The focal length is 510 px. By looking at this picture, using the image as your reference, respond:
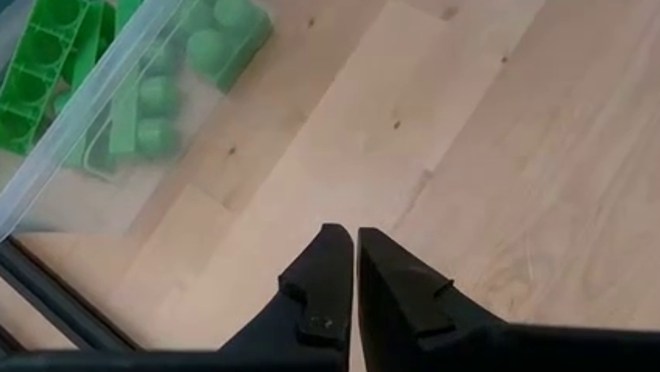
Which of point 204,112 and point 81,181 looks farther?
point 204,112

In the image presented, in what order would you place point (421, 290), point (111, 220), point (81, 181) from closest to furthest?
point (421, 290)
point (81, 181)
point (111, 220)

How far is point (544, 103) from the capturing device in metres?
0.34

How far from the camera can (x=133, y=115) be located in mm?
282

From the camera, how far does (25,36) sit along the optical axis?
1.105 feet

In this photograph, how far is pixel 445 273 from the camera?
0.33 meters

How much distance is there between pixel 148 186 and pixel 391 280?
31.5 centimetres

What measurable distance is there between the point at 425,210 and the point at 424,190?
0.01 meters

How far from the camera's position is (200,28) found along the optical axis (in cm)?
29.1

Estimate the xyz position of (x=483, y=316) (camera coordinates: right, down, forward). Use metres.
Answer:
(0.019, 0.016, 0.065)

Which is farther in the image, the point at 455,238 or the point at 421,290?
the point at 455,238

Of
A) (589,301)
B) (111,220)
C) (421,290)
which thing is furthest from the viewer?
(111,220)

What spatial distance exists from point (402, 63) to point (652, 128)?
0.532 feet

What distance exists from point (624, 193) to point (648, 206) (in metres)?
0.01

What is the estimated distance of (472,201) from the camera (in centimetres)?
33.6

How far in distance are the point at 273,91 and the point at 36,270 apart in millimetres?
217

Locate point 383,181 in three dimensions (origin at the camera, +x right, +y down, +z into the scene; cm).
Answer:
(3.5, -0.3, 34.6)

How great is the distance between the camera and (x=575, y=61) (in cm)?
34.4

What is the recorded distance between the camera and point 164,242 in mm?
359

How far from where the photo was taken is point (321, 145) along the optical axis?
0.36 meters

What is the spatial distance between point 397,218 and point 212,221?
13.0 cm

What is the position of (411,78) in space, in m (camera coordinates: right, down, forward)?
(0.056, -0.075, 0.356)
